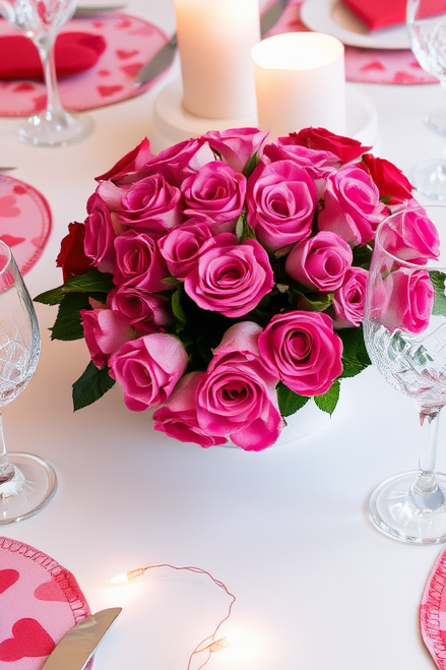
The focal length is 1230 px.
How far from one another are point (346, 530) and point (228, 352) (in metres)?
0.14

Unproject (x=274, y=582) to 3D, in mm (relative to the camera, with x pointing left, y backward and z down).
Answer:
(-31, -740, 145)

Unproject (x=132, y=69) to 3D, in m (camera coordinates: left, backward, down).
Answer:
(0.10, -1.33, -0.29)

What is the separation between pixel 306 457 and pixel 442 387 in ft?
0.48

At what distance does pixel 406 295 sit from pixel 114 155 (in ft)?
1.88

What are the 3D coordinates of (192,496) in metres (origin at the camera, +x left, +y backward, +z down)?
(0.02, -0.80, 0.10)

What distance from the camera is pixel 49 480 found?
82 cm

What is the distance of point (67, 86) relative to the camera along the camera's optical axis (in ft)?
4.29

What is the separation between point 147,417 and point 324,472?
5.3 inches

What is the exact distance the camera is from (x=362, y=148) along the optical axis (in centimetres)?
83

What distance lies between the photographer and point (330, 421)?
853mm

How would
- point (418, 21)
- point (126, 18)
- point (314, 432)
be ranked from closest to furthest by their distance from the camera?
point (314, 432) → point (418, 21) → point (126, 18)

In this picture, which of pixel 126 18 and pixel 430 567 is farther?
pixel 126 18

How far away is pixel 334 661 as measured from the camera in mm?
696

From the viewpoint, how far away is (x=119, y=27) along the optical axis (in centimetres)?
141

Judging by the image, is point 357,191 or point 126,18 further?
point 126,18

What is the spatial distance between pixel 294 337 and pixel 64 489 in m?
0.20

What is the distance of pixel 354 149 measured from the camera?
815mm

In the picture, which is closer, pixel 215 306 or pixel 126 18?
pixel 215 306

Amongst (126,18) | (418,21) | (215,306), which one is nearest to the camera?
(215,306)

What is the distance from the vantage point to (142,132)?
1.21m

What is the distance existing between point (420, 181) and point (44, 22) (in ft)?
1.32

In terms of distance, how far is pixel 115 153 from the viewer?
1.18 m
